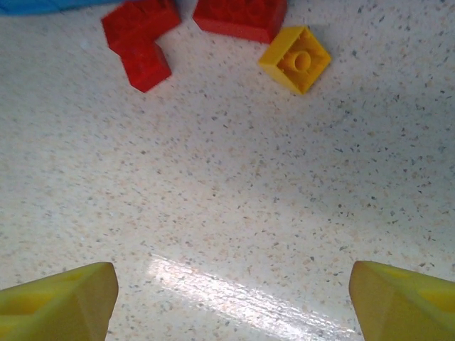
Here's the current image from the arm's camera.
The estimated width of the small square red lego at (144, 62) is 1.4 inches.
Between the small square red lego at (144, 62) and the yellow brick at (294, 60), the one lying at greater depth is the small square red lego.
